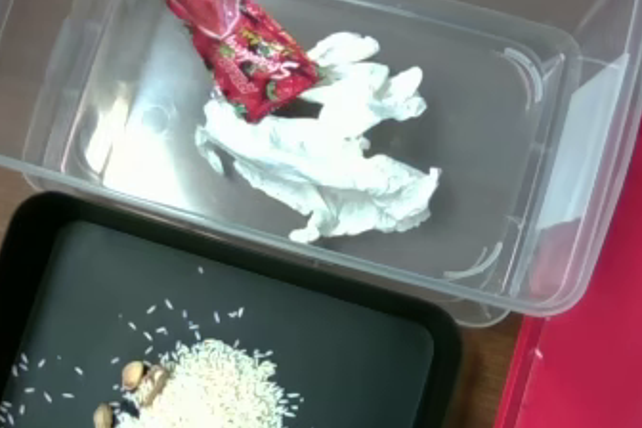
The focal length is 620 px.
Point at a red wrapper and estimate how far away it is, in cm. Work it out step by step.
Location: (264, 71)
Edge pixels: (197, 51), (254, 3)
Apparent size = sqrt((254 - 197)**2 + (51 - 3)**2) = 75 px
Real size ~ 4.6 cm
Distance from the camera = focal length * real size / apparent size = 620 * 4.6 / 75 = 38.0 cm
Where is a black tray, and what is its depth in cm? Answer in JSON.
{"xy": [94, 264], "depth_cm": 39.3}
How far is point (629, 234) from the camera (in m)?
0.364
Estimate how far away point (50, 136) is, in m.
0.391
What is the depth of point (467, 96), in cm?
38.3
